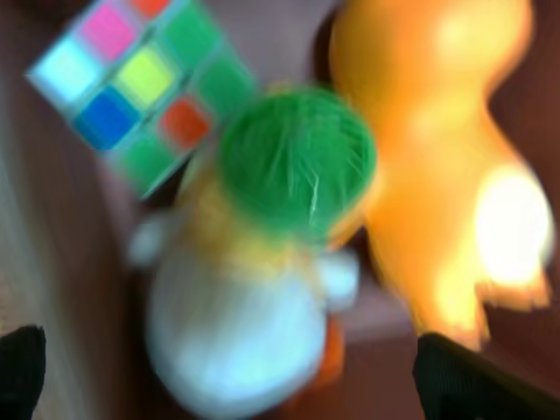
To line the gripper up with the orange toy animal at column 424, row 53, it needs to move 0.06 m right.
Along the gripper's pointing direction, the orange toy animal at column 424, row 53 lies ahead of the fingertips by 0.06 m.
The end-effector-frame vertical offset from the gripper line to the orange toy animal at column 424, row 53 comes out to 0.06 m up.
